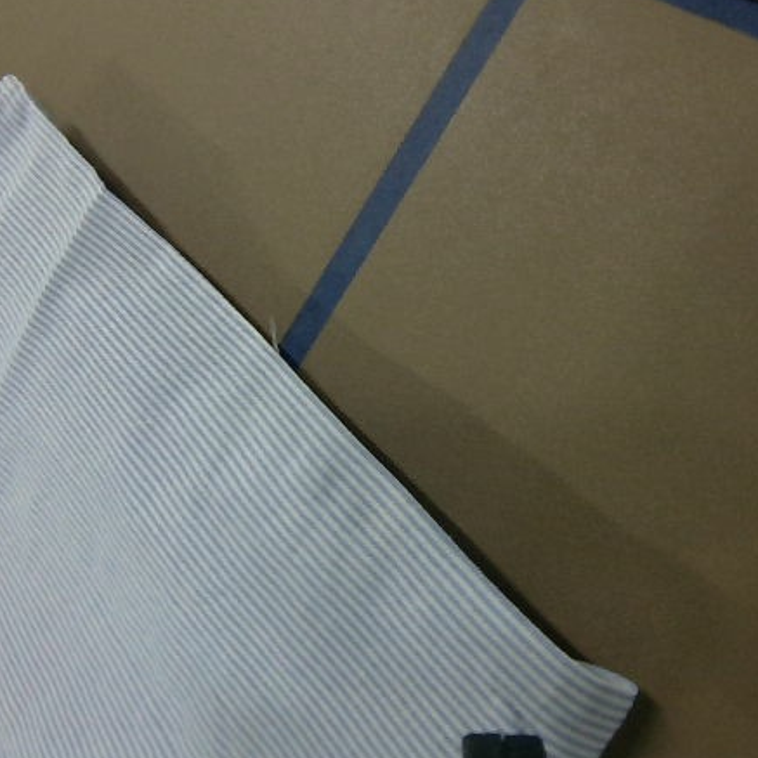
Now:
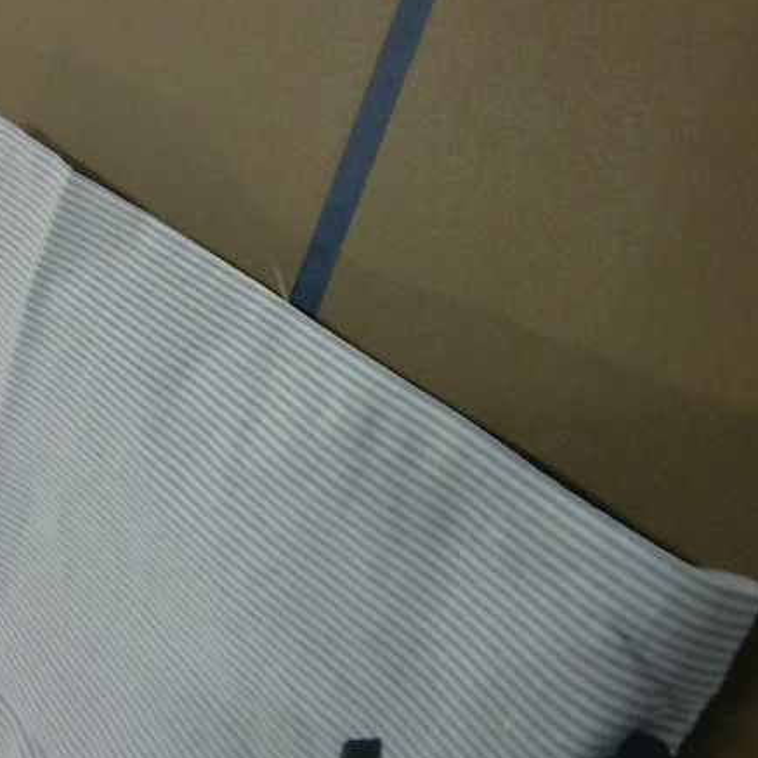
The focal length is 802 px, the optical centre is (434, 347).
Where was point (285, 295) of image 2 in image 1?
[275, 344]
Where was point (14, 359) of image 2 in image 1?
[20, 345]
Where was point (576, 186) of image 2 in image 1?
[546, 306]
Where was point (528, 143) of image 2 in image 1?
[512, 258]
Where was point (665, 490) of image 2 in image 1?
[571, 590]
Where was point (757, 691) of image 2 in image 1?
out of view
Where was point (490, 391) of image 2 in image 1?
[439, 469]
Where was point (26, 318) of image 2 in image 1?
[38, 310]
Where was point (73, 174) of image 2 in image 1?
[104, 190]
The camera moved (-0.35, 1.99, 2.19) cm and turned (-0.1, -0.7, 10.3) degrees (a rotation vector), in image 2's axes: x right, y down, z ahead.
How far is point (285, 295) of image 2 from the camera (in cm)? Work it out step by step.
In image 1: (275, 344)
Lens distortion: small
Without the rotation = (275, 344) rotated by (0.1, 0.7, -10.3) degrees = (287, 370)
Shift in y = 370 − 295 = 75 px
Pixels from centre = 370 − 347 = 23 px
Depth = (focal length × move down − pixels from centre × move ahead) / shift = (802 × 1.99 − 23 × 2.19) / 75 = (1595.98 − 50.37) / 75 = 1545.61 / 75 = 20.6 cm
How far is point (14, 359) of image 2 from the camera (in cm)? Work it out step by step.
In image 1: (20, 345)
Lens distortion: small
Without the rotation = (20, 345) rotated by (0.1, 0.7, -10.3) degrees = (38, 416)
Shift in y = 416 − 359 = 57 px
Pixels from centre = 416 − 347 = 69 px
Depth = (focal length × move down − pixels from centre × move ahead) / shift = (802 × 1.99 − 69 × 2.19) / 57 = (1595.98 − 151.11) / 57 = 1444.87 / 57 = 25.3 cm
